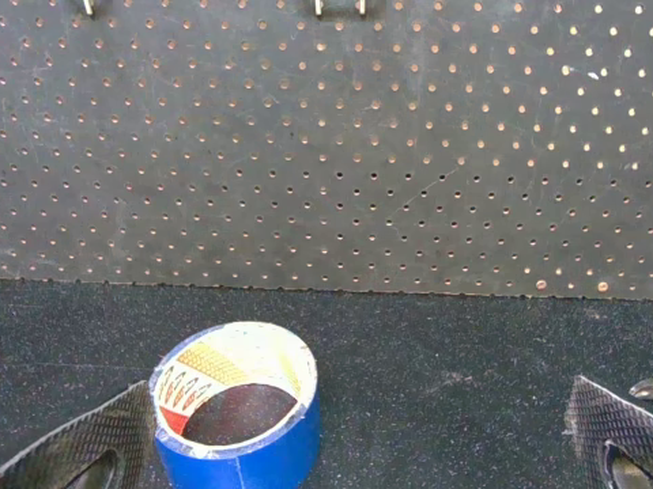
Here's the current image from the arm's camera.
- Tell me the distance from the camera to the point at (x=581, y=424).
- 88 mm
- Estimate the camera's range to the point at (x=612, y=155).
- 303 mm
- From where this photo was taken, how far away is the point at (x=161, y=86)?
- 327 mm
